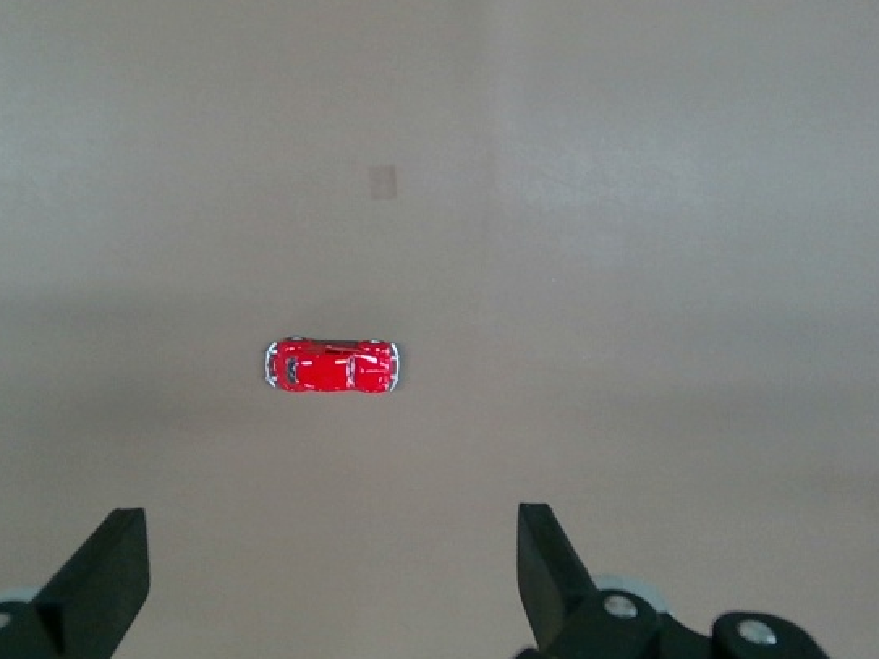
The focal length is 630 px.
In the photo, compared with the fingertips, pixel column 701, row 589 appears lower.
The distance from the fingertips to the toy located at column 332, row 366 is 37.0 cm.
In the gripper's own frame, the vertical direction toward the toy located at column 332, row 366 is down.
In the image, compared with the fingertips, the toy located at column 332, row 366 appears higher.
